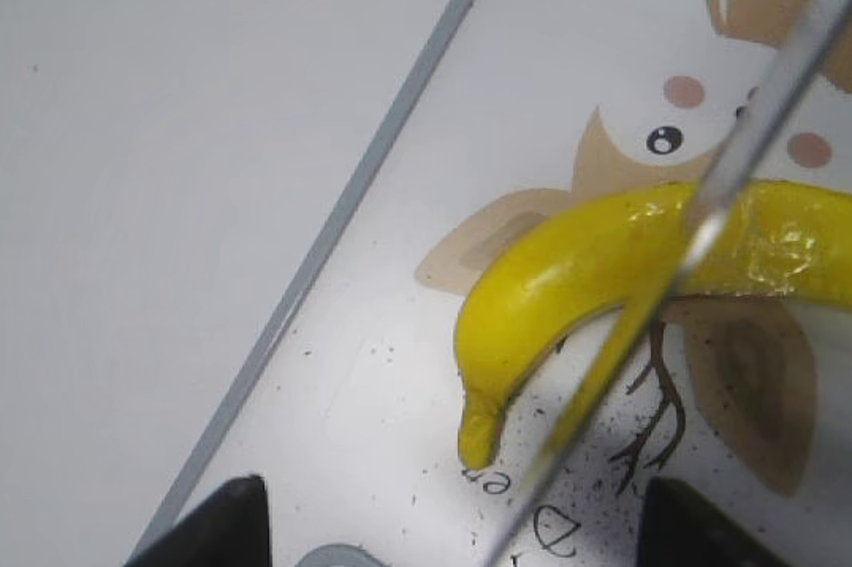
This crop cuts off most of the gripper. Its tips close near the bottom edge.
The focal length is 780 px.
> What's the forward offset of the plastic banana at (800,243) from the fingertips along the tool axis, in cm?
approx. 11.3 centimetres
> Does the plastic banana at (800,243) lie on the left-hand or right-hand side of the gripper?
right
